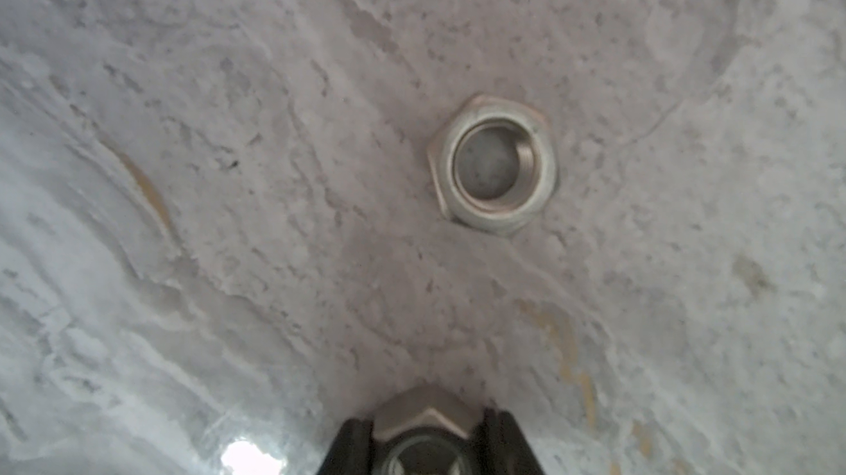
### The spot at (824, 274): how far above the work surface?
~0.0 centimetres.

